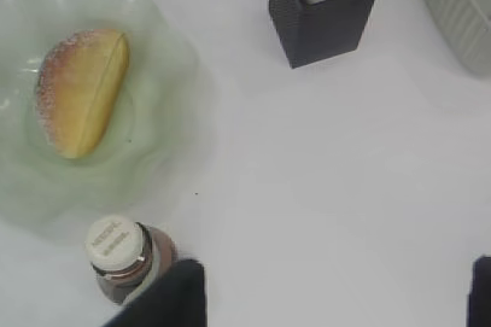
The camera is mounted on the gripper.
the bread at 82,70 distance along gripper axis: 37 centimeters.
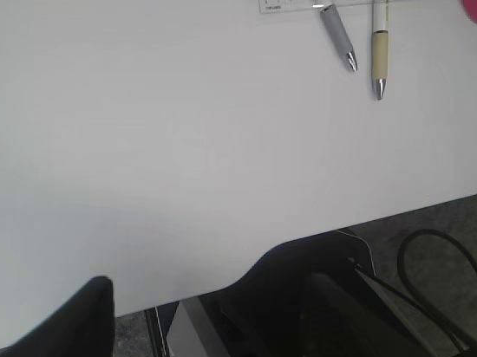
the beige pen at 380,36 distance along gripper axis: 27 centimeters.
